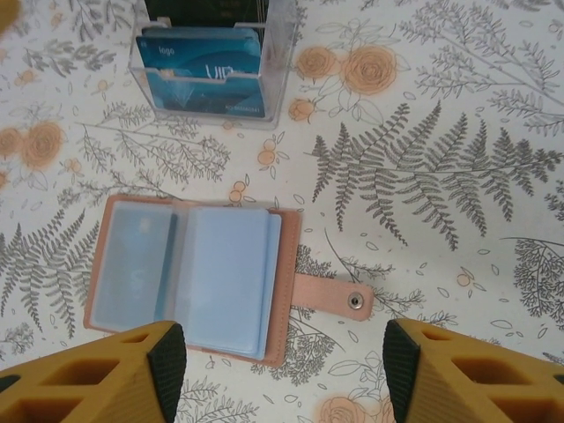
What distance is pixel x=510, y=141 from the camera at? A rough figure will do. 22 cm
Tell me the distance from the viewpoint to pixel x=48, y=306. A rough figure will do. 28 cm
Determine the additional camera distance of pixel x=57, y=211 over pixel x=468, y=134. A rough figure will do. 7 cm
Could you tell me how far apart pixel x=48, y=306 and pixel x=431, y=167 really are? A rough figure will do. 31 cm
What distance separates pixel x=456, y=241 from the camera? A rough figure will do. 22 cm
